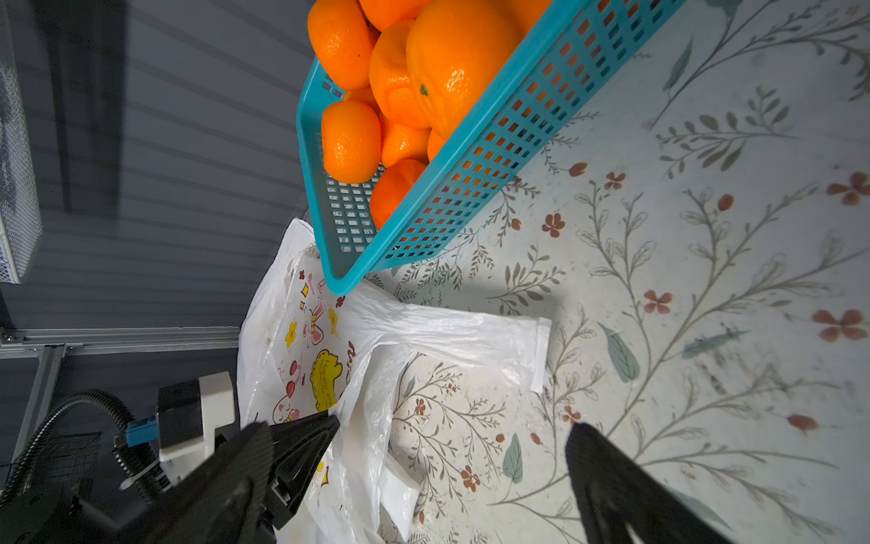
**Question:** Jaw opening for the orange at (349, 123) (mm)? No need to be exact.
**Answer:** 55 millimetres

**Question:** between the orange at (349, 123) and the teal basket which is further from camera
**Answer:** the orange

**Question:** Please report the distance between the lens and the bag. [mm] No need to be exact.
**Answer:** 464 millimetres

